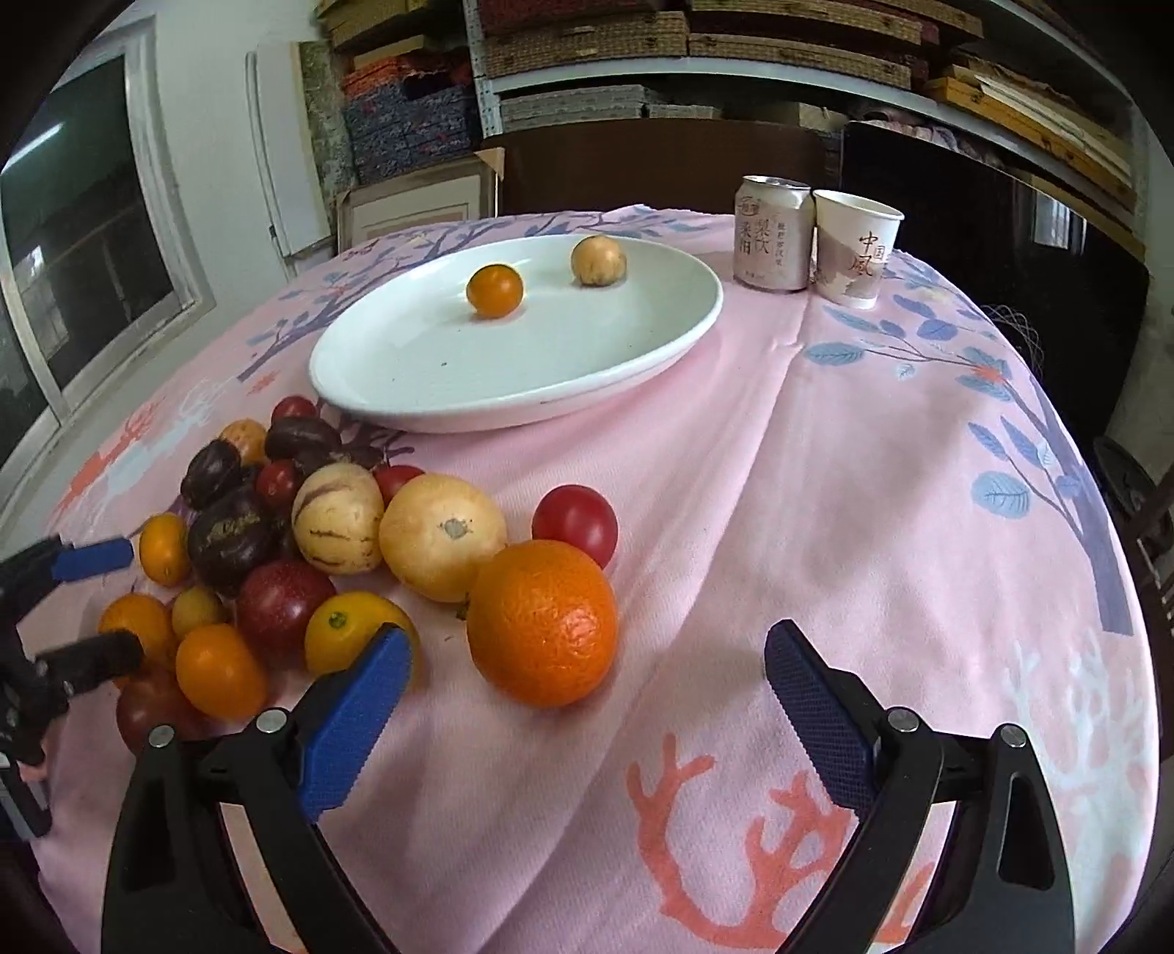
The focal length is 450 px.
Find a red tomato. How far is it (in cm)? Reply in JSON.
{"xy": [572, 514], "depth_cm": 14.3}
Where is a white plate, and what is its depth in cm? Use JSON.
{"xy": [409, 359], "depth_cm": 26.2}
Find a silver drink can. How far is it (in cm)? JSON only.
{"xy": [772, 210], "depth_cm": 26.1}
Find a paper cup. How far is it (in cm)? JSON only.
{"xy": [853, 230], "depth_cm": 23.7}
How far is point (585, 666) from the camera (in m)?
0.11
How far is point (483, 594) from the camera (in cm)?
10.8
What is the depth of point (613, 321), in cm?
27.0
